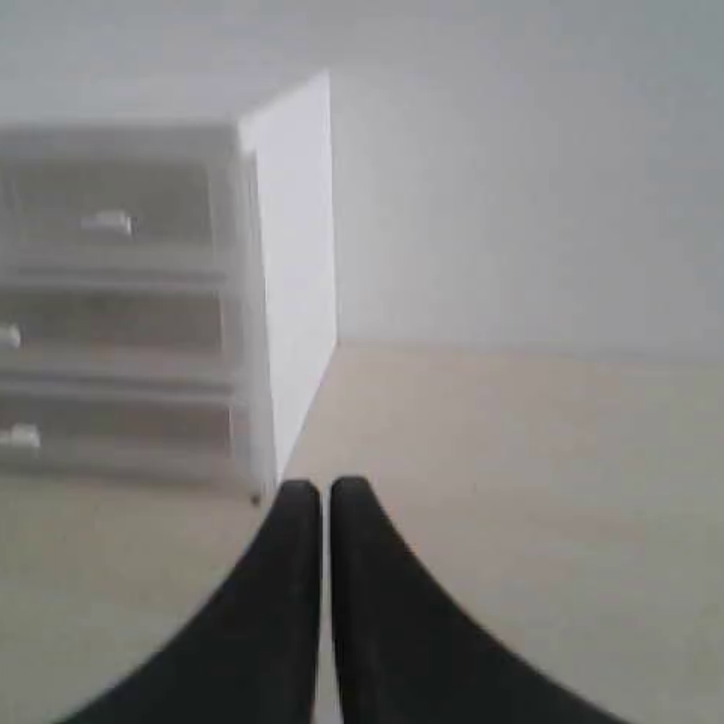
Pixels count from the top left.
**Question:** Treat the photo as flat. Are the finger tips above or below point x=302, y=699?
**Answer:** The finger tips appear above point x=302, y=699 in the photo.

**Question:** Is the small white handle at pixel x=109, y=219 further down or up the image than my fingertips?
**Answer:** In the image, the small white handle at pixel x=109, y=219 appears further up.

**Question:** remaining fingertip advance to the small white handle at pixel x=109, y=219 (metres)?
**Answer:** Roughly 0.341 metres.

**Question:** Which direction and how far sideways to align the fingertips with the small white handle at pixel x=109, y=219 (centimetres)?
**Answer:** About 12.7 centimetres to the left.

